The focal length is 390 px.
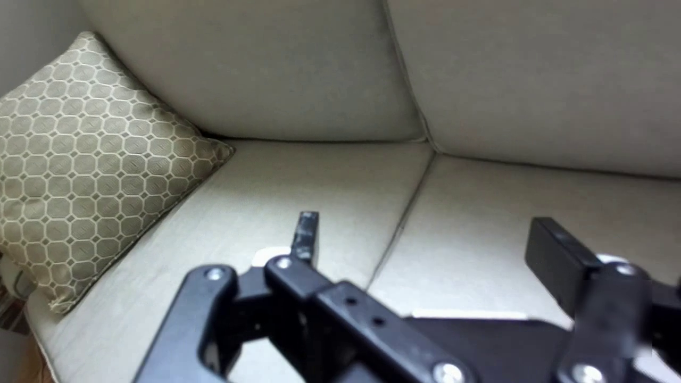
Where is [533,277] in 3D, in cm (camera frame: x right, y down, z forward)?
(20.4, 9.3, 42.0)

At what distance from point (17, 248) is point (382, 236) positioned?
0.81 metres

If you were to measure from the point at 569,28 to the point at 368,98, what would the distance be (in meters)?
0.31

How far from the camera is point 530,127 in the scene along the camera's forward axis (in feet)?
1.54

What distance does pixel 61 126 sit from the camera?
861mm

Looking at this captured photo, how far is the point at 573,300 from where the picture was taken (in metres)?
0.13

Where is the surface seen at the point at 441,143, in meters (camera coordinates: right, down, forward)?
(0.147, -0.073, 0.587)

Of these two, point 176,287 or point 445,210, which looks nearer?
point 445,210

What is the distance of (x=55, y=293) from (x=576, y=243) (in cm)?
104.7

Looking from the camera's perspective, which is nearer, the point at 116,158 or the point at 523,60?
the point at 523,60

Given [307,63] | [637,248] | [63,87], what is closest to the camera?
[637,248]

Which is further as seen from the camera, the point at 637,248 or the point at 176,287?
the point at 176,287

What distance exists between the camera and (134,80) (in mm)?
937

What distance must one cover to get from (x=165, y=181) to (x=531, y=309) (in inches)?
31.75

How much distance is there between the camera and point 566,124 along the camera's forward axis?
439mm

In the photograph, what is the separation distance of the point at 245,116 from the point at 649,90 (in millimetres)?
686

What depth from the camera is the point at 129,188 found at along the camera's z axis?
0.88 meters

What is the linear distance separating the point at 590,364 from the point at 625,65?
388 mm

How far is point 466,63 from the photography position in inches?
18.00

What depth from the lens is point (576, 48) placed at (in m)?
0.37

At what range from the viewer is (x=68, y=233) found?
33.42 inches

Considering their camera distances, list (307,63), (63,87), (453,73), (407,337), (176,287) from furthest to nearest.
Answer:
(63,87) > (176,287) > (307,63) > (453,73) > (407,337)

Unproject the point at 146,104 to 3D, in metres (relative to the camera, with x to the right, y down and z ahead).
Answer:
(-0.467, -0.207, 0.925)
